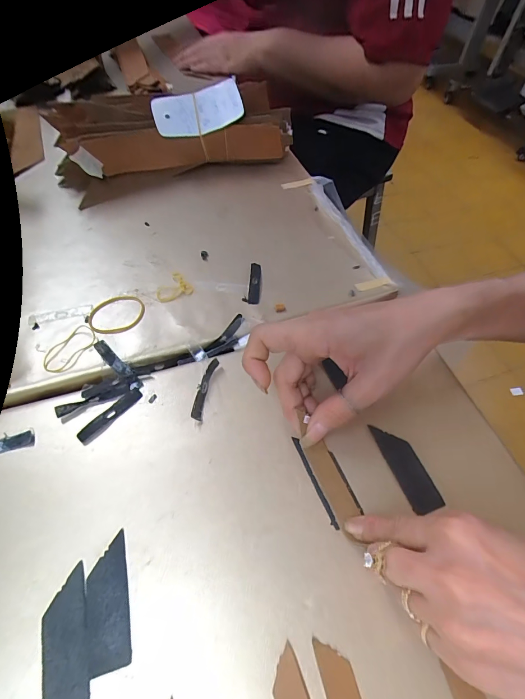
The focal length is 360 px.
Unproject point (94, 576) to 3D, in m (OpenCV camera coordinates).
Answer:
(-0.099, 0.135, 0.212)

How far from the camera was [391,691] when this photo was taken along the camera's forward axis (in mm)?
187

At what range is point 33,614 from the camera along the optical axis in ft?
0.66

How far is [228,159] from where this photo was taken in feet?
1.52

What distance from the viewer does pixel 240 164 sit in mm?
467

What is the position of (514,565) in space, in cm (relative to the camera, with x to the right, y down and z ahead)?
(10.6, 9.1, 15.1)

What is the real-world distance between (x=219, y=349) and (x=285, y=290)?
0.09 metres

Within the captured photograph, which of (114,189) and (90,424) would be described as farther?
(114,189)

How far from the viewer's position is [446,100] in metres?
2.26

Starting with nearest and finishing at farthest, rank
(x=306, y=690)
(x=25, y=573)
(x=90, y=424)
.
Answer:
1. (x=306, y=690)
2. (x=25, y=573)
3. (x=90, y=424)

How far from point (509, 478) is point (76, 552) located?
0.29 metres

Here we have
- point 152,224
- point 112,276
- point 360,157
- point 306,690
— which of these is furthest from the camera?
point 360,157

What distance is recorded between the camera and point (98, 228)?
15.51 inches

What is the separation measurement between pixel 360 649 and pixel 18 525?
219 mm

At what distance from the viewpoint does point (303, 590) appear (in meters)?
0.21

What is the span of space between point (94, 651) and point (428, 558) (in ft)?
0.60

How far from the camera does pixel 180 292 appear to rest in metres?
0.34

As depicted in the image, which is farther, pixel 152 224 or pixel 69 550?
pixel 152 224

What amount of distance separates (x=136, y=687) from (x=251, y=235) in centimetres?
37.1

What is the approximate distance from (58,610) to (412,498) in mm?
226

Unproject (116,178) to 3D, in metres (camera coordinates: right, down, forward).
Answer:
(-0.169, -0.199, 0.417)

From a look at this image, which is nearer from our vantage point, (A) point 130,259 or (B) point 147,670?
(B) point 147,670

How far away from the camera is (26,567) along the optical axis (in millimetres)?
215
